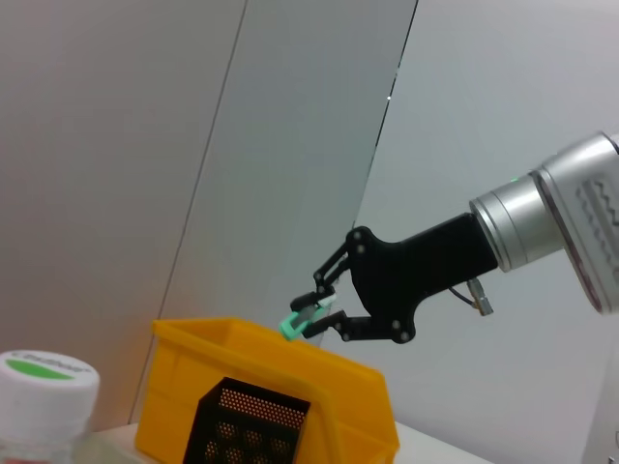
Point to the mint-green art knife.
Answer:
(295, 325)

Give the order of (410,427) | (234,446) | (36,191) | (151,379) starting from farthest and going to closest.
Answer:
1. (410,427)
2. (151,379)
3. (36,191)
4. (234,446)

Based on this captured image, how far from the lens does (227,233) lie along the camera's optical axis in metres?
0.663

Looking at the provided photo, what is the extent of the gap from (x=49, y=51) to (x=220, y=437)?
294 mm

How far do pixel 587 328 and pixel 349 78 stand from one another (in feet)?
1.548

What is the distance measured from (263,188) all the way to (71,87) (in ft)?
0.961

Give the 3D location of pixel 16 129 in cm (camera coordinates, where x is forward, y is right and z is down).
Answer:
(41.7, -20.0, -7.4)

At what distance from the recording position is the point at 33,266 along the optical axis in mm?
456

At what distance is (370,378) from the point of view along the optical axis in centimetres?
57.6

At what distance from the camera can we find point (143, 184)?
533 millimetres

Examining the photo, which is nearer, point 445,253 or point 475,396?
point 445,253

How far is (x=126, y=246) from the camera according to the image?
0.534 metres

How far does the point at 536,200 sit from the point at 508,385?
21.12 inches

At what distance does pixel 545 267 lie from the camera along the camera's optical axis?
0.834m

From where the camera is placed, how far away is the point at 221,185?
2.071 ft

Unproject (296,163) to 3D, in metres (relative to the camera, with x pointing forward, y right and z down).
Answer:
(0.759, -0.008, -0.092)

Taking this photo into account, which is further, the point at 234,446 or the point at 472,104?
the point at 472,104

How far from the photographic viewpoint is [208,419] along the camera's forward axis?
39.2 centimetres
